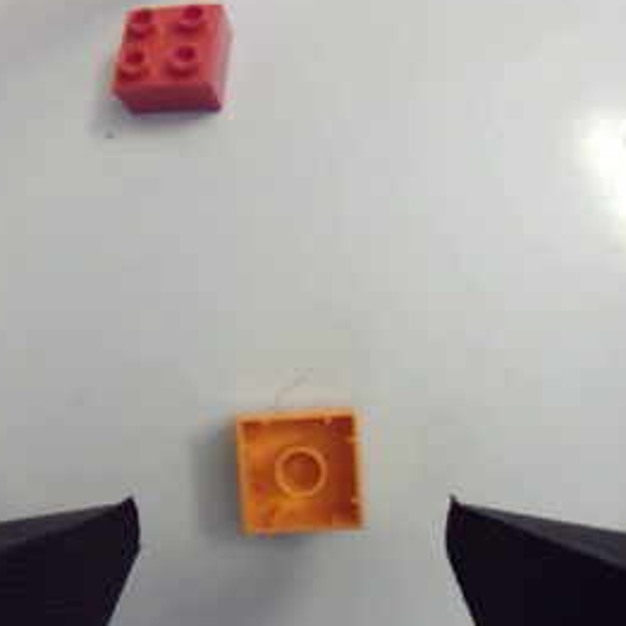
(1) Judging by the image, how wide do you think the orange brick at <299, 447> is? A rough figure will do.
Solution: I'd say 3 centimeters.
